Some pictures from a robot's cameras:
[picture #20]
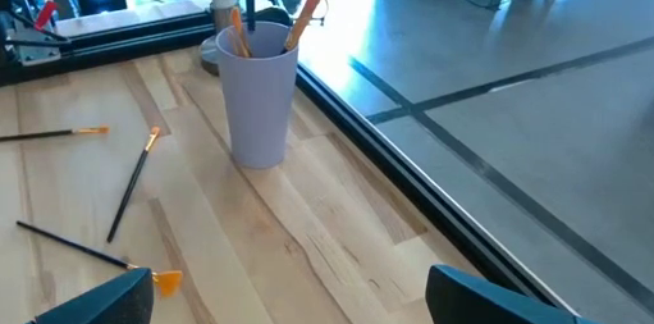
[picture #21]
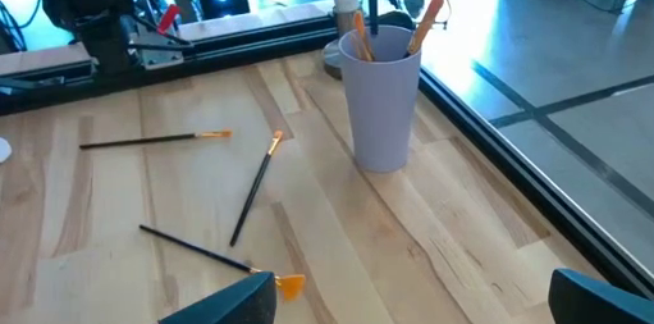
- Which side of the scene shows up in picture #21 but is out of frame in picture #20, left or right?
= left
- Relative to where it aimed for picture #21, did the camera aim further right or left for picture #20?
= right
